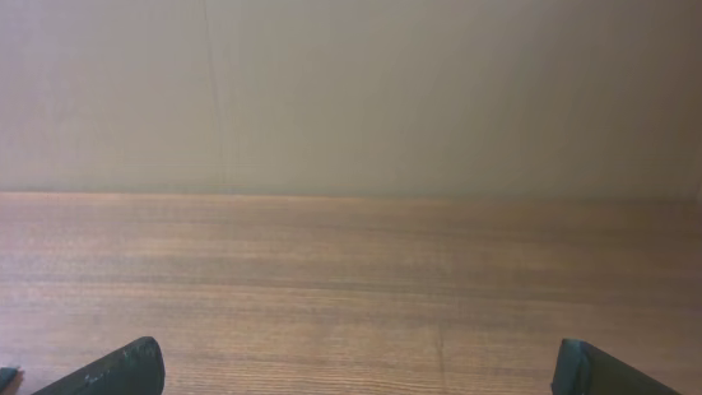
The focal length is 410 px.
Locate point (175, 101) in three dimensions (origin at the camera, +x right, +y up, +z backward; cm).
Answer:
(-25.4, 13.9, -60.8)

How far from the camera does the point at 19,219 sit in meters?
0.574

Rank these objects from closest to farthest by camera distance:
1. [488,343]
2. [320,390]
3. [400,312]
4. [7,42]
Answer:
[320,390]
[488,343]
[400,312]
[7,42]

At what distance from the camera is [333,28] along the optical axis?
0.559 metres

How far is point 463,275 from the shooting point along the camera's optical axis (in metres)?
0.445

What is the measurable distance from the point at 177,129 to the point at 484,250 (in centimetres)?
46.9

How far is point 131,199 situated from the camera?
24.79 inches

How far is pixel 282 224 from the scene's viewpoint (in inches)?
21.80

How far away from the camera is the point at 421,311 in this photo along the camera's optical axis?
0.392 m

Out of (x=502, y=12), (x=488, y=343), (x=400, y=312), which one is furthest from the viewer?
(x=502, y=12)

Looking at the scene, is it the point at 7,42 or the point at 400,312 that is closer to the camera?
the point at 400,312

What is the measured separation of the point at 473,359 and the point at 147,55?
565 mm

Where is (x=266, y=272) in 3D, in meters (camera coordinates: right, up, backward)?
(-0.091, -0.082, -0.453)

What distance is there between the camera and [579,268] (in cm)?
45.6

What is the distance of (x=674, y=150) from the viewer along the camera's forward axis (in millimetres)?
597

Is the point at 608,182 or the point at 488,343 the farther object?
the point at 608,182

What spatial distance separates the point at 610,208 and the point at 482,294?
321 mm

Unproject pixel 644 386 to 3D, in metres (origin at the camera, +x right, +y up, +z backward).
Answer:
(0.050, -0.032, -0.067)

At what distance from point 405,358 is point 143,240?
364 mm

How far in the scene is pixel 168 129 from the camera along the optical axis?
625 mm

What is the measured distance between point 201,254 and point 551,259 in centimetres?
40.9

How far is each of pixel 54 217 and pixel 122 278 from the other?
0.718ft

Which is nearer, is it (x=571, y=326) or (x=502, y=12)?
(x=571, y=326)
